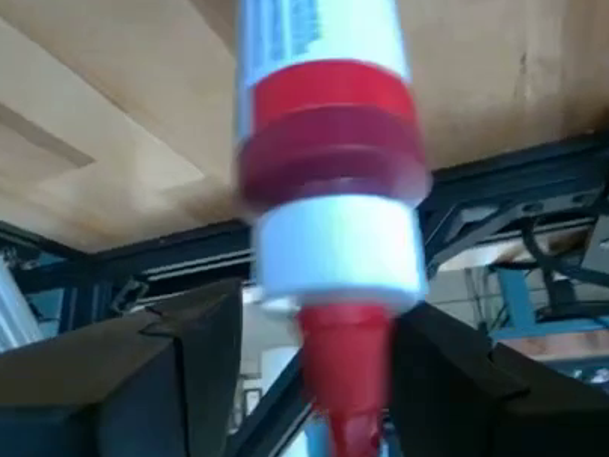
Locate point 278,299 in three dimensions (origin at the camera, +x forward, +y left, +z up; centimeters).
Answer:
(8.1, 0.5, -1.2)

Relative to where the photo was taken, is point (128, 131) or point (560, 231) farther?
point (560, 231)

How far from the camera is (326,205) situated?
0.080m

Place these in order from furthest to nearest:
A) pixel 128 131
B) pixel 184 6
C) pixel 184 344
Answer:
pixel 128 131
pixel 184 6
pixel 184 344

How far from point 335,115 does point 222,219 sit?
214 millimetres

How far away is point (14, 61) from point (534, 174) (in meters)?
0.217

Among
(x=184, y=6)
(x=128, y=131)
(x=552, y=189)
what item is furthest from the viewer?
(x=552, y=189)

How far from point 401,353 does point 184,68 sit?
0.123 m

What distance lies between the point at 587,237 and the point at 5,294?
1.075ft

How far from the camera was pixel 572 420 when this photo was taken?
0.160 feet

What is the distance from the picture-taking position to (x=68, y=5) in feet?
0.440

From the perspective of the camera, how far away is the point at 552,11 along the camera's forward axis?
15.6 cm

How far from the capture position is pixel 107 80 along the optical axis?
6.49 inches

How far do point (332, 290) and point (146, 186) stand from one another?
186 millimetres

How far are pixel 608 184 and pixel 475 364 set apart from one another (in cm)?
18.9

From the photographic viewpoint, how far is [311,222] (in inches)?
3.12

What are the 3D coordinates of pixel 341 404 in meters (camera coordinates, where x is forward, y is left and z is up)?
(0.078, -0.006, -0.028)

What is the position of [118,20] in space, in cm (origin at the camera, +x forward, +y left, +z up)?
(14.1, 5.6, 6.3)

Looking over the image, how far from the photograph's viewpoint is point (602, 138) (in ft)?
0.727

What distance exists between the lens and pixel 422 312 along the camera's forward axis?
0.290 feet

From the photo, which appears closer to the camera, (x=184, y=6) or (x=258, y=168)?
(x=258, y=168)

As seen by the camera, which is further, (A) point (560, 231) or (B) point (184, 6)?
(A) point (560, 231)

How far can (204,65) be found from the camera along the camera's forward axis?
0.536 feet
